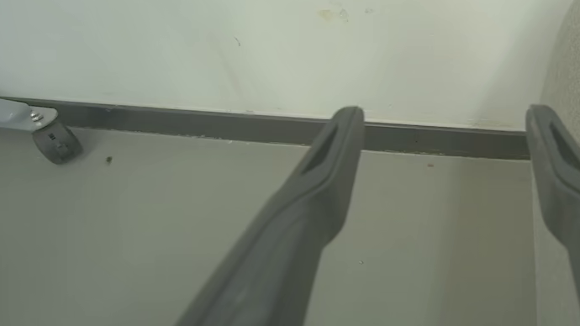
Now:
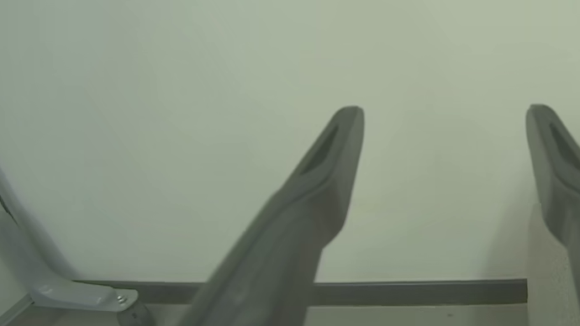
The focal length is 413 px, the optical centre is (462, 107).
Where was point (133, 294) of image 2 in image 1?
[51, 113]
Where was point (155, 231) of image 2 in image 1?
[64, 36]
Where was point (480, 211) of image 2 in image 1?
[481, 35]
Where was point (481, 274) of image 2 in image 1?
[472, 122]
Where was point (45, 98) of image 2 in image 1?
out of view
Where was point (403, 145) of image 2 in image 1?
out of view
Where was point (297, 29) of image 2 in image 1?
out of view
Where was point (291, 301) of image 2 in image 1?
on the gripper
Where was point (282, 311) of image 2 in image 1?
on the gripper
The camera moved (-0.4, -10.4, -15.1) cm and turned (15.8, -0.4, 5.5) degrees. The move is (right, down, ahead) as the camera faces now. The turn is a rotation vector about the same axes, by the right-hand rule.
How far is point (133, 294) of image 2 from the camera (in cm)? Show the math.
In image 1: (51, 113)
Lens distortion: too large to triangulate
Estimated depth ≈ 67.8 cm
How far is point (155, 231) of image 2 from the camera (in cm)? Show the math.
In image 1: (64, 36)
Lens distortion: too large to triangulate
Estimated depth ≈ 66.2 cm
